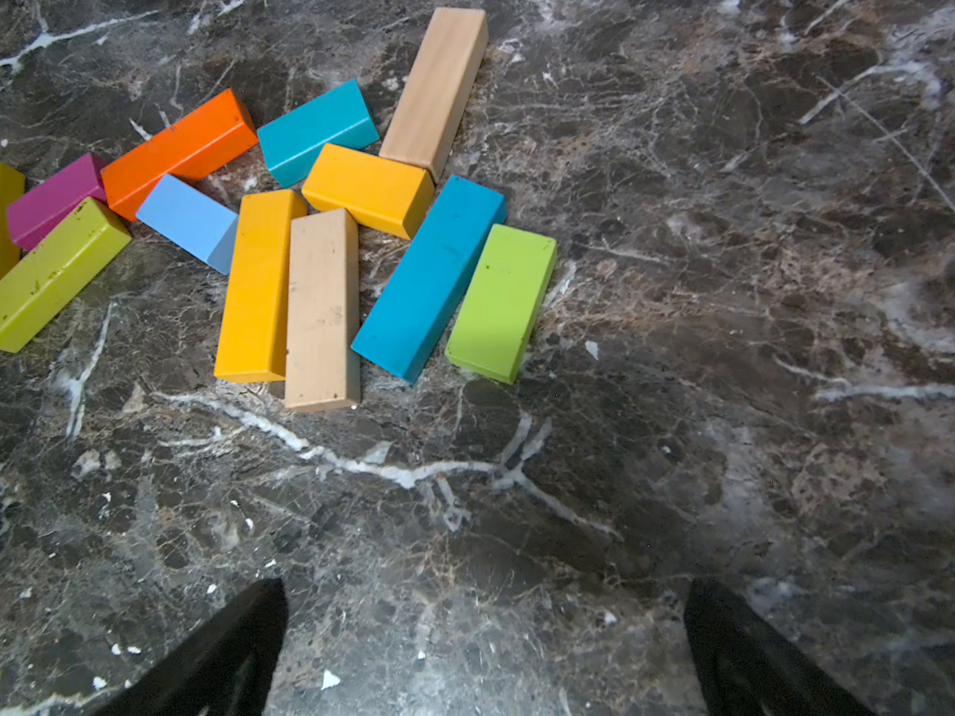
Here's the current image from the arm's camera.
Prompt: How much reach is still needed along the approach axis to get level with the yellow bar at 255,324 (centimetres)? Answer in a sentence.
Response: The remaining forward travel before the fingers are even with the yellow bar at 255,324 is 11.4 centimetres.

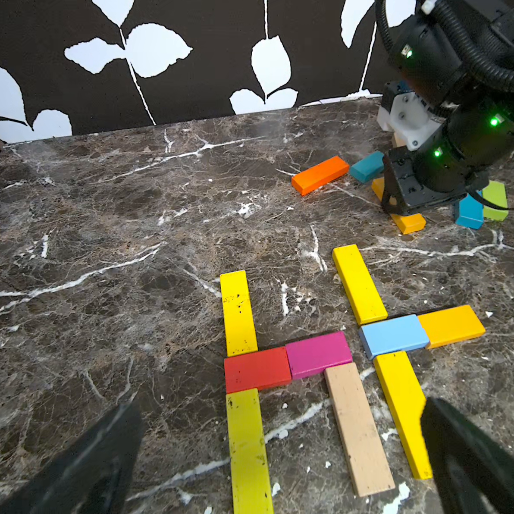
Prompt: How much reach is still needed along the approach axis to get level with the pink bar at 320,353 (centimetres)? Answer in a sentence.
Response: The remaining forward travel before the fingers are even with the pink bar at 320,353 is 14.2 centimetres.

